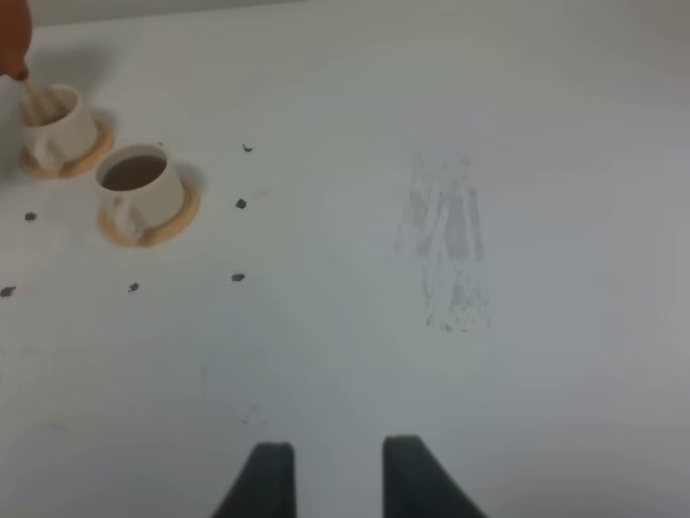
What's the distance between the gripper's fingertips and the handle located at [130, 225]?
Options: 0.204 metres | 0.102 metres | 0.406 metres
0.406 metres

